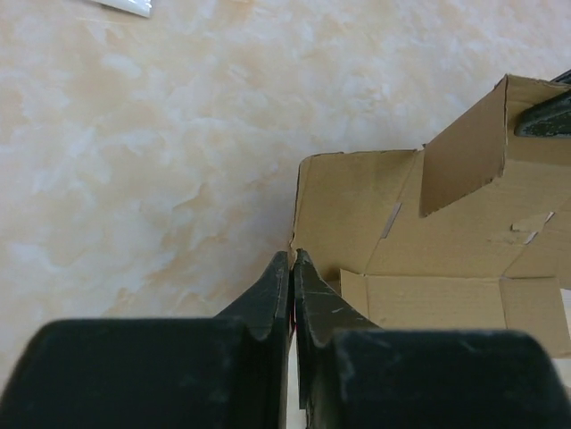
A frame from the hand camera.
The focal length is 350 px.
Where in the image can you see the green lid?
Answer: No green lid visible.
nearer the camera? the spot at (x=540, y=85) or the spot at (x=64, y=163)
Answer: The spot at (x=540, y=85).
What depth does the camera see the paper box @ (x=428, y=259) at? Roughly is fine.
Answer: 23 cm.
